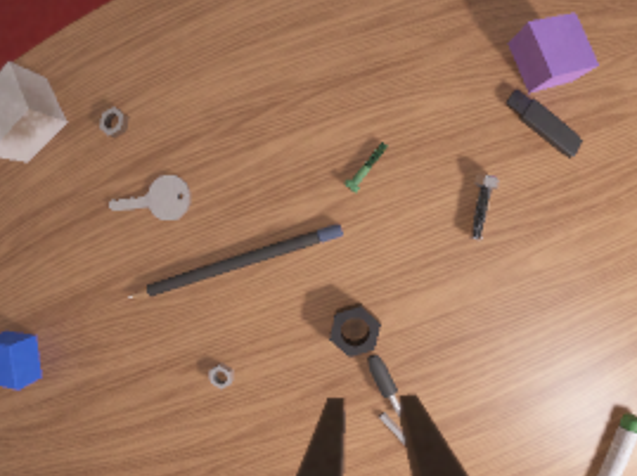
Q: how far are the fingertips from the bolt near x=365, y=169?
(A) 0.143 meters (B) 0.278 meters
A
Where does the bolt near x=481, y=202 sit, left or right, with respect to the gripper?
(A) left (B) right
B
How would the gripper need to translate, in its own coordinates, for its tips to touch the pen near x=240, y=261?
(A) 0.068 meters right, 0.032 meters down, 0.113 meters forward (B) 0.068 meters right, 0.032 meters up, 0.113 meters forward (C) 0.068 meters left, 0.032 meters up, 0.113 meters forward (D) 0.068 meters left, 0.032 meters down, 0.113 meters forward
C
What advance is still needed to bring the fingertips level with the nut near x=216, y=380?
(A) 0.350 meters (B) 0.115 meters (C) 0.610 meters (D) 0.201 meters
B
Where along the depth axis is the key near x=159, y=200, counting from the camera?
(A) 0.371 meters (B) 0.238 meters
B
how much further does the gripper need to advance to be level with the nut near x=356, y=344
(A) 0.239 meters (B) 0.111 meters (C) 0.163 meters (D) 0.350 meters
B
